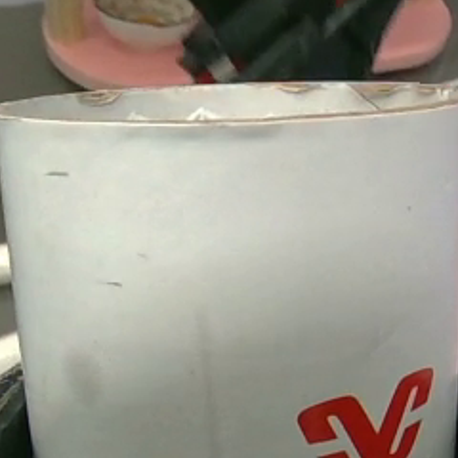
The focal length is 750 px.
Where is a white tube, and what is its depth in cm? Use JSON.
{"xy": [239, 275], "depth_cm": 7.5}
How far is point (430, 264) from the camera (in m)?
0.09
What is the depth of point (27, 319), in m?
0.09
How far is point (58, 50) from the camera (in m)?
0.62
